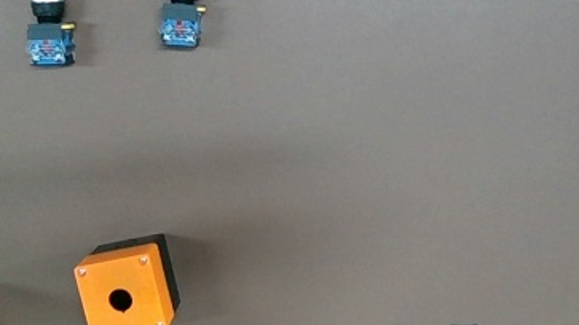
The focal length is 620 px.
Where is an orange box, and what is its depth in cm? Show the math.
Location: (126, 285)
Opposite edges: (81, 299), (175, 280)
Size in the image = √((175 - 81)² + (299 - 280)²) = 96 px
Actual size ≈ 8.7 cm
Depth = focal length · actual size / size in the image = 620 · 8.7 / 96 = 56.2 cm
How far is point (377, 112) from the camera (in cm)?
61.0
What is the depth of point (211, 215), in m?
0.622
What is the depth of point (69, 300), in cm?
63.2
